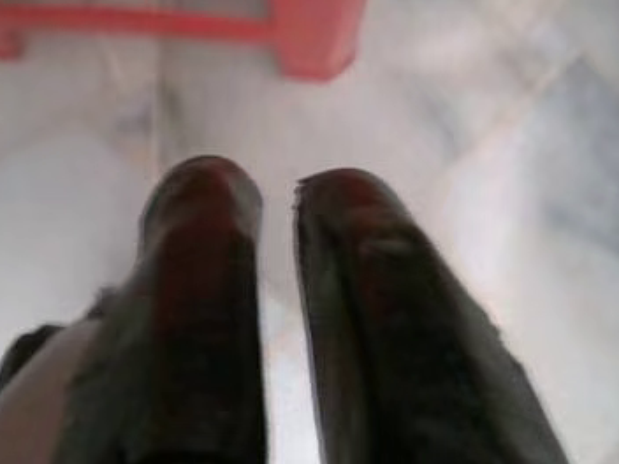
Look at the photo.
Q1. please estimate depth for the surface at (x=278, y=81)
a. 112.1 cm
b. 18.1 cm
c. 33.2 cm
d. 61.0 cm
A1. d. 61.0 cm

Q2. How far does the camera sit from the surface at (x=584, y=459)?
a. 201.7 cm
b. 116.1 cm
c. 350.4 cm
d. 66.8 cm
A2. d. 66.8 cm

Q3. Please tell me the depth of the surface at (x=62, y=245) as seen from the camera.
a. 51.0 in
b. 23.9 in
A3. b. 23.9 in

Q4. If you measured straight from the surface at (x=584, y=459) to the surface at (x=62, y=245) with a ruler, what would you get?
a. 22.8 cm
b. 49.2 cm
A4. b. 49.2 cm

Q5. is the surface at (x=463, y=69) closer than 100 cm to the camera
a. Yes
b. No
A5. a. Yes

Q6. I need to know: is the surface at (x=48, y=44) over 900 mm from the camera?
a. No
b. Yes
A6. a. No

